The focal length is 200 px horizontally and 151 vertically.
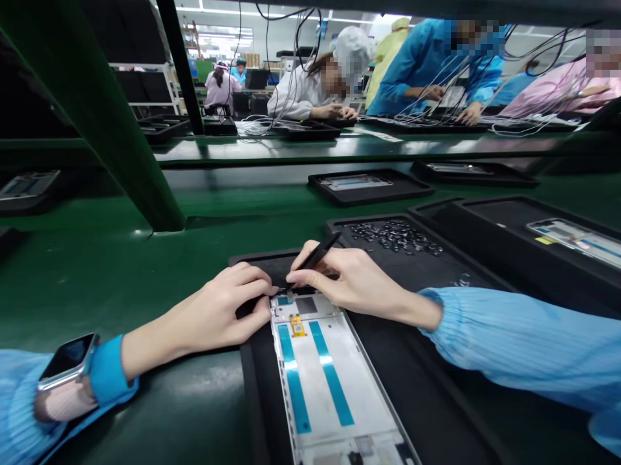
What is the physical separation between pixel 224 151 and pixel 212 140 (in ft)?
0.233

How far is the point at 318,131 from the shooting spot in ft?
2.657

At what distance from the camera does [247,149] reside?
76.2cm

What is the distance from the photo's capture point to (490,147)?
1.346m

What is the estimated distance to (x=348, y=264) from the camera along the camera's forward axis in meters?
0.179

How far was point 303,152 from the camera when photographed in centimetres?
116.5

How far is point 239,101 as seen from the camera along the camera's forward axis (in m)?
2.442

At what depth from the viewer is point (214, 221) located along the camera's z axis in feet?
1.046

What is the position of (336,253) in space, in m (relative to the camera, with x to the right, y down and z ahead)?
(0.021, 0.023, 0.184)

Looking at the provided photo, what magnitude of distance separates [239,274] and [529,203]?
1.602 ft

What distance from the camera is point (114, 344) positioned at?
134 mm

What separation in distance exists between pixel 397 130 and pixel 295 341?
1.321 m

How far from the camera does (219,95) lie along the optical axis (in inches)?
99.46

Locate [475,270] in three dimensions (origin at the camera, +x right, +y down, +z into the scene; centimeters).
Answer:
(21.2, 6.5, 31.7)

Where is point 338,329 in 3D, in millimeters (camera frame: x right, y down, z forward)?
(25, 123, 205)

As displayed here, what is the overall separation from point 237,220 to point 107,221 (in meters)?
0.221

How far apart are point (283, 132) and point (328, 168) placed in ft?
1.764
